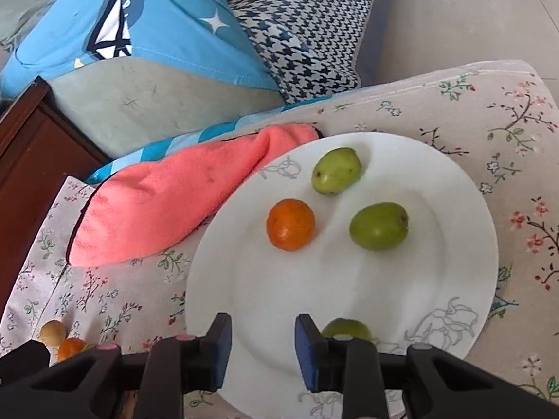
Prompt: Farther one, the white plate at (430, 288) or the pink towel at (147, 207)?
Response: The pink towel

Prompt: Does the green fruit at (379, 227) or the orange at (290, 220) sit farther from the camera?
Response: The orange

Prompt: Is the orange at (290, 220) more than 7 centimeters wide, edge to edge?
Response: No

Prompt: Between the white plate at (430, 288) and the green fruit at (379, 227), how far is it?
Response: 4.4 centimeters

